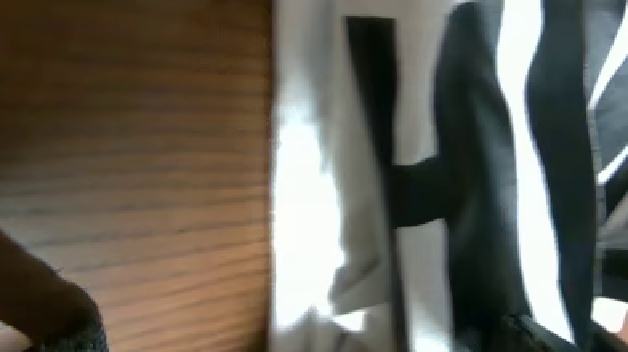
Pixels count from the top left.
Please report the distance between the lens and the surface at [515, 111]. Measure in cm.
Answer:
about 10.8 cm
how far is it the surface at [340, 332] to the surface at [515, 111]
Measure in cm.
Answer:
about 7.2 cm
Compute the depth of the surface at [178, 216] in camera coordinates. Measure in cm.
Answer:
about 10.0 cm
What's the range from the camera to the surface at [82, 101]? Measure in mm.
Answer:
about 78 mm
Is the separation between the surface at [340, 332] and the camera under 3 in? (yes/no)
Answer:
no
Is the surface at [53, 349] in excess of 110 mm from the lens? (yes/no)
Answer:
no
